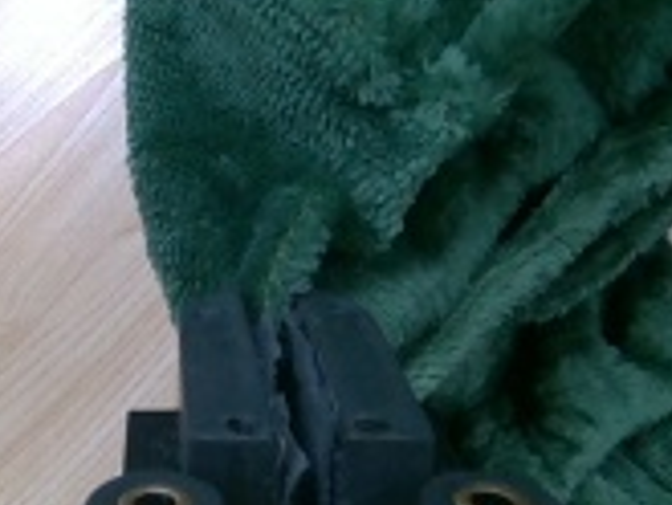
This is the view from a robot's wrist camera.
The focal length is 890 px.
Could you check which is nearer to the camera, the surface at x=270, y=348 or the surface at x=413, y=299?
the surface at x=270, y=348
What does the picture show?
A dark gripper is at a rumpled, fuzzy green cloth lying on a light wood-grain surface.
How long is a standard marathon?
A standard marathon is about 42.2 kilometres long.
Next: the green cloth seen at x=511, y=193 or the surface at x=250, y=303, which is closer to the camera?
the surface at x=250, y=303
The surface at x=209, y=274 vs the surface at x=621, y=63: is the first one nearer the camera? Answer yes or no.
yes
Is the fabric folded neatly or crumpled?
Crumpled
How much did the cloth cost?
Can't tell from the photo
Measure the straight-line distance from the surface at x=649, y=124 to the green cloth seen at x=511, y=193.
1.1 inches
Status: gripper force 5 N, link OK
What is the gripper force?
The gripper force is 5 N.
